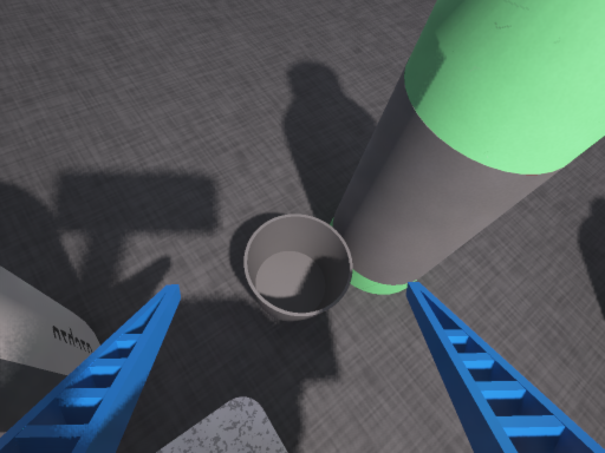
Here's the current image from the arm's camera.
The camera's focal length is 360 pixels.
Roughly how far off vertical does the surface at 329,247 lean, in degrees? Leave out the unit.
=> 9
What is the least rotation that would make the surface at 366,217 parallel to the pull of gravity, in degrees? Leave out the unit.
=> 0
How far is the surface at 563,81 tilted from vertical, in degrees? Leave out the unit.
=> 23
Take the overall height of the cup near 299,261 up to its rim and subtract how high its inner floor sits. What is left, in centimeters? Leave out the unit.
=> 2.7
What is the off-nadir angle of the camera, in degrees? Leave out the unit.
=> 30
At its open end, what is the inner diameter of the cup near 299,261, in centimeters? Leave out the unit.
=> 4.3
